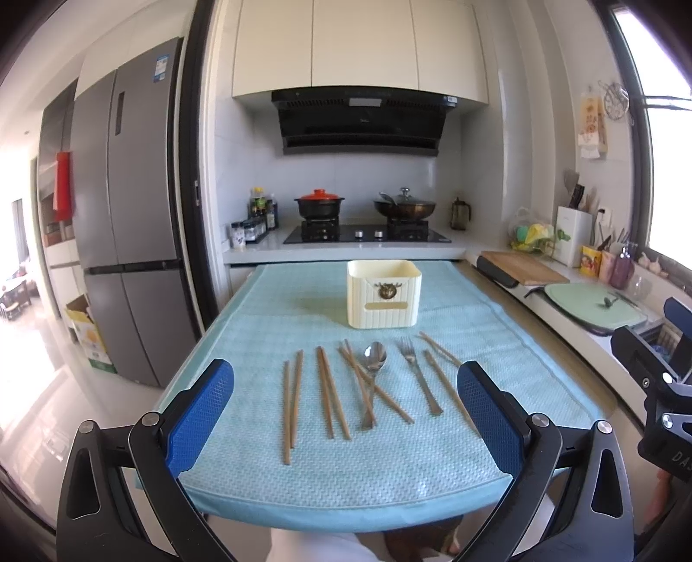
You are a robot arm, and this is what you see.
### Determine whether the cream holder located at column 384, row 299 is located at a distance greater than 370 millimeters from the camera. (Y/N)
Y

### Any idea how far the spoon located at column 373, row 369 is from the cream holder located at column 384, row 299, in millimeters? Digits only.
165

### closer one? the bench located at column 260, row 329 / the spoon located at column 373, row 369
spoon

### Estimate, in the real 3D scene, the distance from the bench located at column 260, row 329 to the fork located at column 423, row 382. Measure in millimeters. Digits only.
382

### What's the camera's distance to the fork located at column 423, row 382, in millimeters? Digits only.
428

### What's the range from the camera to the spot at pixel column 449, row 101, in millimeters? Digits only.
983

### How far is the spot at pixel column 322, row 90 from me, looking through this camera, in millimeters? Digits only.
966

